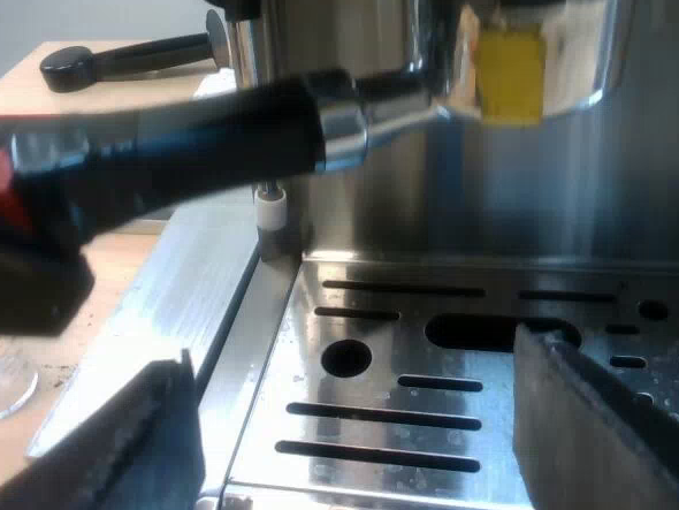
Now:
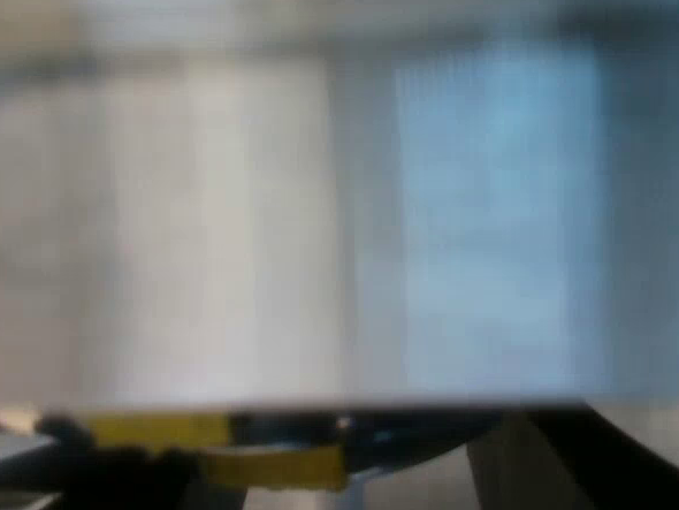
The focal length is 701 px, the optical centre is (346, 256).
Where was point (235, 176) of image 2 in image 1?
out of view
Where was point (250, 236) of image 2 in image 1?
out of view
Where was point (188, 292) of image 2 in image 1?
out of view
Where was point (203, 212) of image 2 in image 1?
out of view
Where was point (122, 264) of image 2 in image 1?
out of view
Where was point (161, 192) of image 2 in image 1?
out of view
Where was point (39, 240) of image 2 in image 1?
out of view
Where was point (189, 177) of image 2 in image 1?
out of view
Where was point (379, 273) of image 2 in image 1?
out of view
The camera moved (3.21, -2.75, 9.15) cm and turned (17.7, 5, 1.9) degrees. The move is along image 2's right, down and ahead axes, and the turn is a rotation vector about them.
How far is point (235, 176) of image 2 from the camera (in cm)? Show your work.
In image 1: out of view, so can't triangulate
Estimated depth ≈ 12.2 cm
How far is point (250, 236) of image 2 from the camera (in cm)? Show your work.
In image 1: out of view, so can't triangulate
Estimated depth ≈ 12.1 cm
